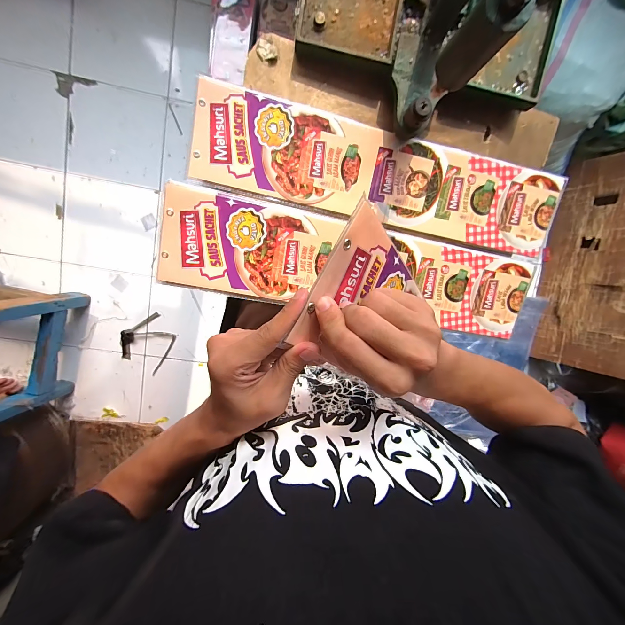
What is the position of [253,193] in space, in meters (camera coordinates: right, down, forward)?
(-0.087, -0.174, 0.412)

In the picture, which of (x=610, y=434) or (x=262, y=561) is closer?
(x=262, y=561)

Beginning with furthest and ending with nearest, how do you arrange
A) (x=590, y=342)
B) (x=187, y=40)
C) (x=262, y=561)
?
(x=590, y=342)
(x=187, y=40)
(x=262, y=561)

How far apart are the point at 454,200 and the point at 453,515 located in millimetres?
434

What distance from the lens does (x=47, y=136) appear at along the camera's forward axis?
1.04 metres

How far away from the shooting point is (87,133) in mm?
1035

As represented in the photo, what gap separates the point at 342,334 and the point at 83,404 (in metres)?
1.45

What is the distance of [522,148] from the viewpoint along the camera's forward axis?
18.24 inches

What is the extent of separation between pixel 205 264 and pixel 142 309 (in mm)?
905

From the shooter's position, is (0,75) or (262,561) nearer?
(262,561)

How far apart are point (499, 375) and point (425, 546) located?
189 mm

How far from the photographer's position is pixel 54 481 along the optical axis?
111.2cm

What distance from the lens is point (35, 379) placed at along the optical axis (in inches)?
38.80

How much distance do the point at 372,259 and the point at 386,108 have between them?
0.31m

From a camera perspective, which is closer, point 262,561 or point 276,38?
point 262,561

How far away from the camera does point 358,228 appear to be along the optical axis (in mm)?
225

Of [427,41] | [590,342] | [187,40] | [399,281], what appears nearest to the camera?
[399,281]

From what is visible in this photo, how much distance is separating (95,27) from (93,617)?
1.61 meters

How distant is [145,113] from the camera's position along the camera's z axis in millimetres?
1027

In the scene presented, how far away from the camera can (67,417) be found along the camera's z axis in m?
1.18

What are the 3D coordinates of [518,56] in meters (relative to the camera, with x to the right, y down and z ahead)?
(0.300, -0.373, 0.410)

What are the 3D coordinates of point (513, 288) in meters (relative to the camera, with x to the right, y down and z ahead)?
(0.336, -0.040, 0.471)

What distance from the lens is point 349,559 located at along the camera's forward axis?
0.507 feet
